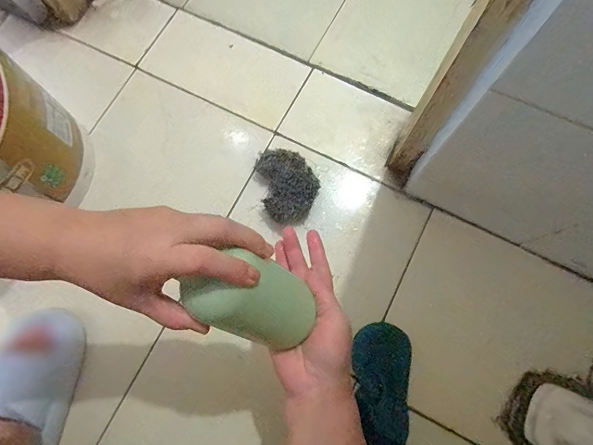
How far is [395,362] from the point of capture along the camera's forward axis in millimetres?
514

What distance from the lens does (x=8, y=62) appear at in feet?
1.414

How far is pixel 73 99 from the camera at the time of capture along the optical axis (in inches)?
24.96

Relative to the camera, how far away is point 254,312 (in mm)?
297

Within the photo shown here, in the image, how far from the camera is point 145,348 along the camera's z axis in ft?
1.766

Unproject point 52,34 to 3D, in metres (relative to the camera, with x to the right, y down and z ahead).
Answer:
(-0.475, -0.366, 0.673)

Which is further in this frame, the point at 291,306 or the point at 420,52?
the point at 420,52

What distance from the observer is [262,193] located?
592mm

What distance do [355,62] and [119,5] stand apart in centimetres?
48.7

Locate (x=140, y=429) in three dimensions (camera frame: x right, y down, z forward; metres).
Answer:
(-0.235, 0.312, 0.523)

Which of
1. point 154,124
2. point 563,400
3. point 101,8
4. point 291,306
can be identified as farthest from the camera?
point 101,8

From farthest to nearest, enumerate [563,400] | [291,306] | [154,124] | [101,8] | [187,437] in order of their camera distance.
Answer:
[101,8] → [154,124] → [187,437] → [563,400] → [291,306]

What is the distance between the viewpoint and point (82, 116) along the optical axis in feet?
2.057

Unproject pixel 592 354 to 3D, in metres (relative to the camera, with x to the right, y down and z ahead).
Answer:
(0.458, 0.203, 0.545)

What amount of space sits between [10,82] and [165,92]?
25.4 centimetres

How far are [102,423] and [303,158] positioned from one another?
510 mm

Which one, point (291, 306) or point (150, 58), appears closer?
point (291, 306)

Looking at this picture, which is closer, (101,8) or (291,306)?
(291,306)

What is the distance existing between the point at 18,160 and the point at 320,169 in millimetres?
432

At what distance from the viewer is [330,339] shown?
12.27 inches

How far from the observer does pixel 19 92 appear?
43.4 centimetres

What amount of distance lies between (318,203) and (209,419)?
375mm

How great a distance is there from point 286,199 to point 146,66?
0.391 meters
